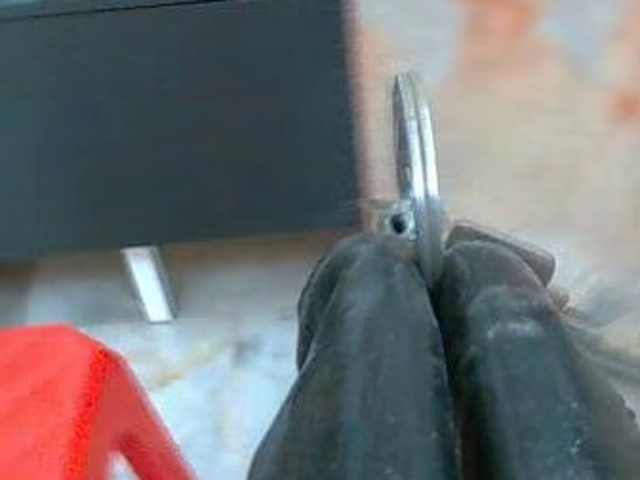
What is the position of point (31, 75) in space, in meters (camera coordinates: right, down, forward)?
(-0.341, -0.195, 0.968)

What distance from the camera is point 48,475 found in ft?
1.731

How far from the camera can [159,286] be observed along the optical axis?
1.274 meters

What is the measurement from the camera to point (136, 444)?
25.80 inches

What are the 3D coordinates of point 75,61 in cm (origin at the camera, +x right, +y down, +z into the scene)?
(-28.7, -20.9, 95.9)

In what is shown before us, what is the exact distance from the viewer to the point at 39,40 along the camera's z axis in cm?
94.8

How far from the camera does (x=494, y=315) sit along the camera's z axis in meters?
0.069

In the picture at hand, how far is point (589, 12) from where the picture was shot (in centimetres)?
27.2

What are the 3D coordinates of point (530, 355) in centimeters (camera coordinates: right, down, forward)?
(1.8, 1.0, 6.4)

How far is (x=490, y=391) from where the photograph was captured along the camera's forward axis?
6.2 centimetres

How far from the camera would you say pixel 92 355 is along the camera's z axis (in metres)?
0.626

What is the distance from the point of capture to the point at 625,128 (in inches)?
11.48
